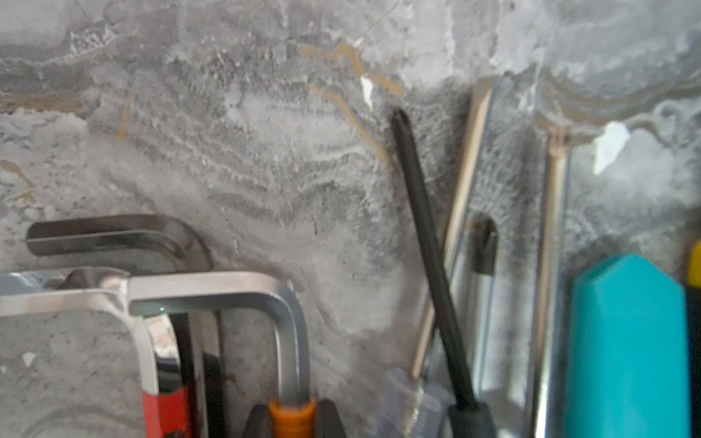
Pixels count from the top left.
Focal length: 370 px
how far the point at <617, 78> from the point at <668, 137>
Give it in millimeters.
~19 mm
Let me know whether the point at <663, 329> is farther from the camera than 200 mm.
no
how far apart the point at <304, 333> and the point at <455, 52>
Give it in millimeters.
76 mm
